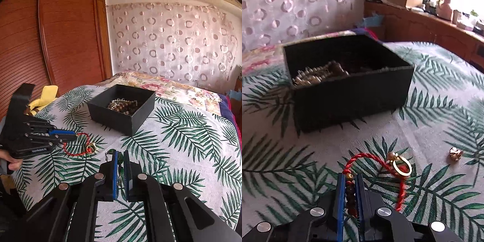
Estimate the camera's range to pixel (285, 194). (Unit: millimeters) Reply in plain English. Answer: I'd say 122 mm.
Estimate the camera's range to the small gold charm at (456, 154). (Unit: millimeters) Reply in plain English. Answer: I'd say 156 mm.
Estimate the camera's range to pixel (338, 23). (Unit: millimeters) Reply in plain English. Answer: I'd say 1848 mm.
Estimate the camera's range to pixel (387, 67). (Unit: millimeters) Reply in plain English. Answer: I'd say 212 mm.
Estimate the camera's range to the cluttered wooden sill at (448, 18). (Unit: millimeters) Reply in plain English. Answer: I'd say 1249 mm.
